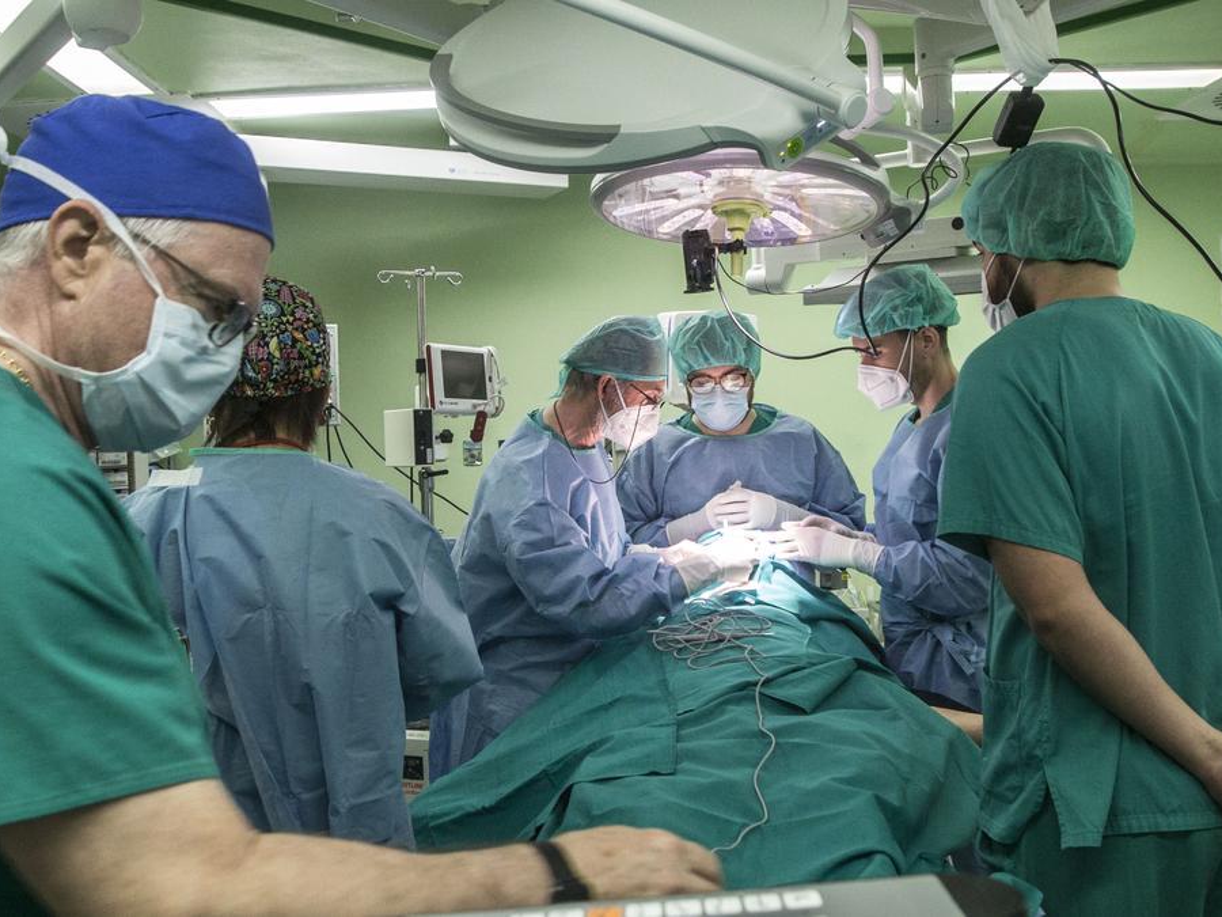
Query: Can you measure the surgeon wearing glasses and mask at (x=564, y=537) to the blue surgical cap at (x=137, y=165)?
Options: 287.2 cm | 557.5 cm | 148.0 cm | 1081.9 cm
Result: 148.0 cm
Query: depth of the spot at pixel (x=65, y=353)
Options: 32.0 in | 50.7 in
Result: 50.7 in
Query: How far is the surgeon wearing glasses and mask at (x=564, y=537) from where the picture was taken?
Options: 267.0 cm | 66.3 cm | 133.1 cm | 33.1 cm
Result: 267.0 cm
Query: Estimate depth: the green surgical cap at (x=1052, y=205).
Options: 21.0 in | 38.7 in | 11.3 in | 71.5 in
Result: 71.5 in
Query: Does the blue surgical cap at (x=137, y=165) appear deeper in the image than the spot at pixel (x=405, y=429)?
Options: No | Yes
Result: No
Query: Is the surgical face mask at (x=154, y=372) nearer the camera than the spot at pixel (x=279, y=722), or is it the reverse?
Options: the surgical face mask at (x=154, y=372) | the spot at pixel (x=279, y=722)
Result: the surgical face mask at (x=154, y=372)
